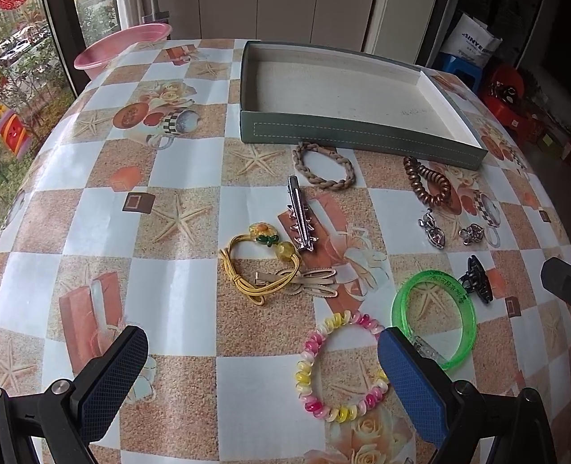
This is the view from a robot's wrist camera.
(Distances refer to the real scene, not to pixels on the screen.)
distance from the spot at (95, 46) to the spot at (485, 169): 1317 millimeters
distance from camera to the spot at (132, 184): 206 millimeters
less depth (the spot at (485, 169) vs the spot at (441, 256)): The spot at (441, 256)
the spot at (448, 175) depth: 271 millimeters
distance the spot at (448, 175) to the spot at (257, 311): 255 millimeters
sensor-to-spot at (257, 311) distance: 170 millimeters
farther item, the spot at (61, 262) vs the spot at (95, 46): The spot at (95, 46)
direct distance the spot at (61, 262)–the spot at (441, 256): 307 millimeters
